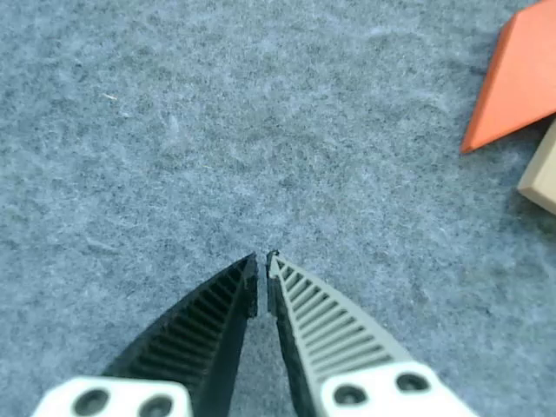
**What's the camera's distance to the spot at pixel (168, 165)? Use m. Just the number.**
0.138

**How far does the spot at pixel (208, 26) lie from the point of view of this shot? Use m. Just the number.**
0.141

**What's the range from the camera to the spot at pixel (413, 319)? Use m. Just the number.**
0.131

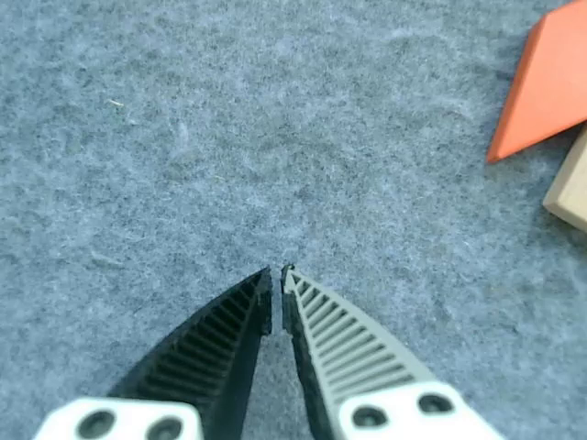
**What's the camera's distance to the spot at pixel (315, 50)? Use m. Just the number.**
0.139

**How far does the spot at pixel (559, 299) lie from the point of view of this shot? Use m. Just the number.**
0.130

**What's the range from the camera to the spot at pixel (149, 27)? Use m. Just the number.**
0.142

